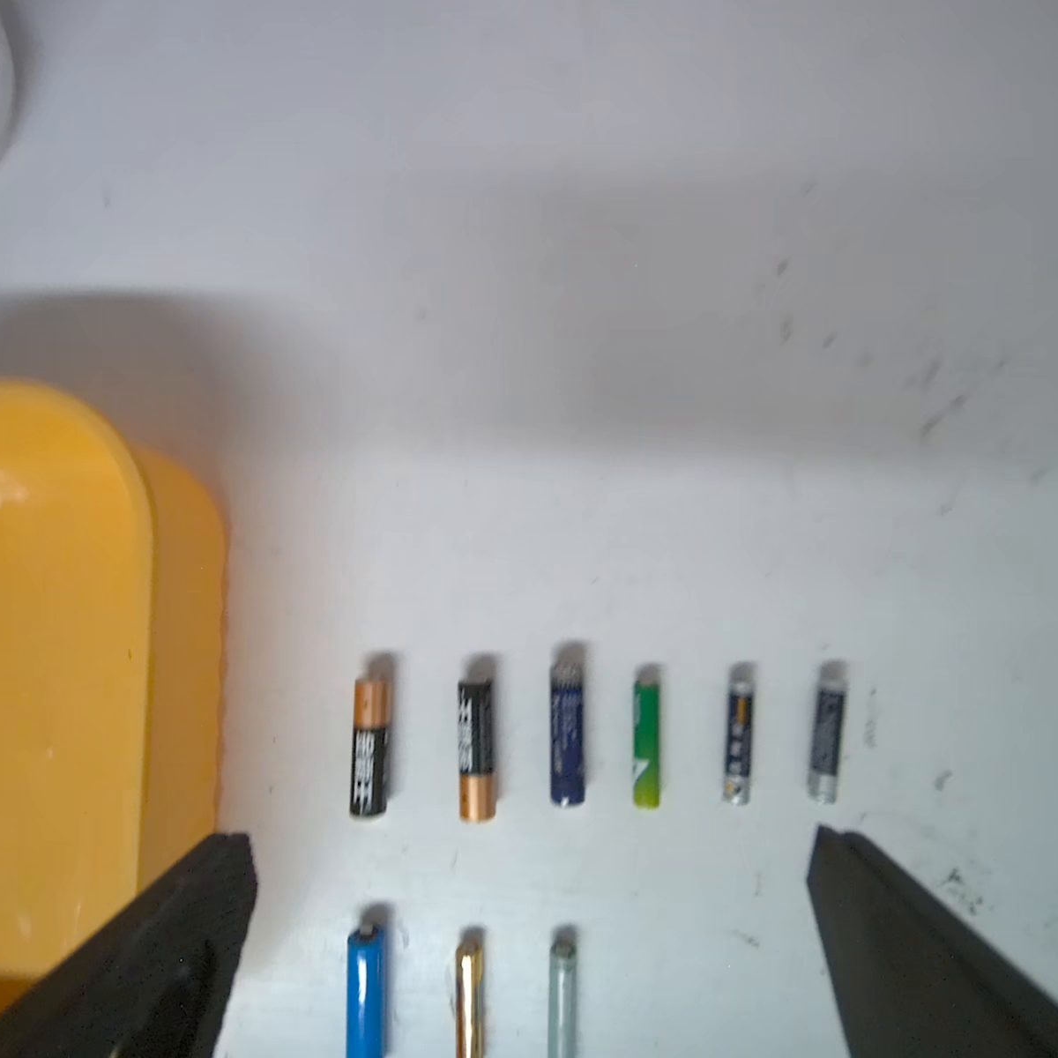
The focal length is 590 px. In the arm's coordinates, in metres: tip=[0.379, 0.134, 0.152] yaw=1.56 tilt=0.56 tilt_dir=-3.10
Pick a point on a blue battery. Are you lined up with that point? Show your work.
Blue battery: at (563, 677)
Where the gripper would land: (538, 702)
Gap right in the picture ~ 0.010 m
Gap up in the picture ~ 0.010 m
Picture right, in the arm's axes = (cos(yaw), sin(yaw)) = (cos(1.56), sin(1.56)) = (0.011, 1.000)
Picture up, in the arm's axes = (-sin(yaw), cos(yaw)) = (-1.000, 0.011)
Move = gap right * picture right + gap up * picture up = 0.010 * (0.011, 1.000) + 0.010 * (-1.000, 0.011) = (-0.010, 0.010) m
Target = tip + move = (0.379, 0.134) + (-0.010, 0.010) = (0.369, 0.144) m
Distance to move = sqrt((-0.010)**2 + 0.010**2) = 0.014 m
Lined up (within 0.02 m)? 0.014 < 0.02, so yes
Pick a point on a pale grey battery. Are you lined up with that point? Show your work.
Pale grey battery: at (563, 957)
Where the gripper would land: (538, 702)
Gap right in the picture ~ 0.010 m
Gap up in the picture ~ -0.087 m
Picture right, in the arm's axes = (cos(yaw), sin(yaw)) = (cos(1.56), sin(1.56)) = (0.011, 1.000)
Picture up, in the arm's axes = (-sin(yaw), cos(yaw)) = (-1.000, 0.011)
Move = gap right * picture right + gap up * picture up = 0.010 * (0.011, 1.000) + (-0.087) * (-1.000, 0.011) = (0.087, 0.009) m
Target = tip + move = (0.379, 0.134) + (0.087, 0.009) = (0.466, 0.143) m
Distance to move = sqrt(0.087**2 + 0.009**2) = 0.087 m
Lined up (within 0.02 m)? 0.087 >= 0.02, so no
